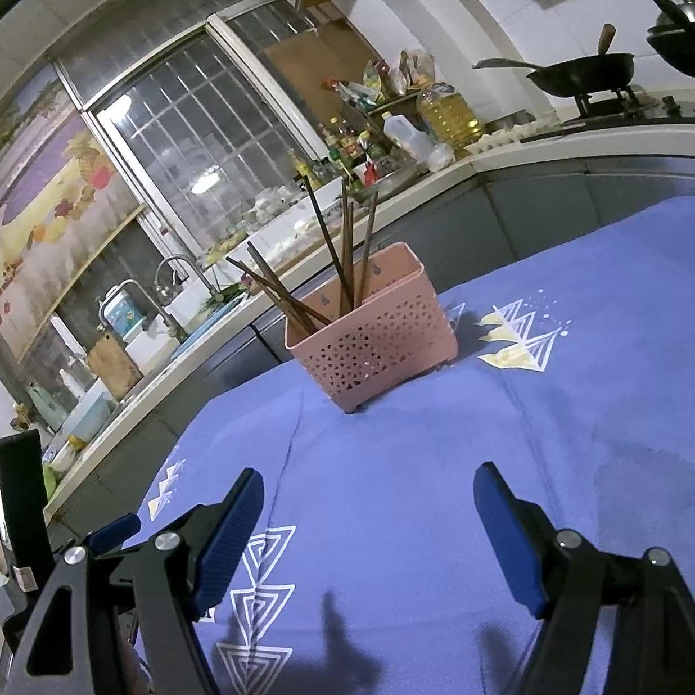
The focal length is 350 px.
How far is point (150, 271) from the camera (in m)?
1.204
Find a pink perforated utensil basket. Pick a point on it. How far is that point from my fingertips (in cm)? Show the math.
Where the fingertips would meet: at (372, 477), depth ≈ 12.9 cm
Pink perforated utensil basket: at (398, 335), depth ≈ 35.2 cm
Ahead = object depth - fingertip depth = 35.2 - 12.9 = 22.3 cm
Right of the fingertips ≈ 2.8 cm
Down from the fingertips ≈ -8.5 cm
Distance = √(ahead² + right² + down²) = √(22.3² + 2.8² + (-8.5)²) = 24.0 cm
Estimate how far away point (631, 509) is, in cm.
15.9
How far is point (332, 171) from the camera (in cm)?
120.8
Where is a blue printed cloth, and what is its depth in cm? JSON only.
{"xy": [651, 421], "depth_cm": 18.8}
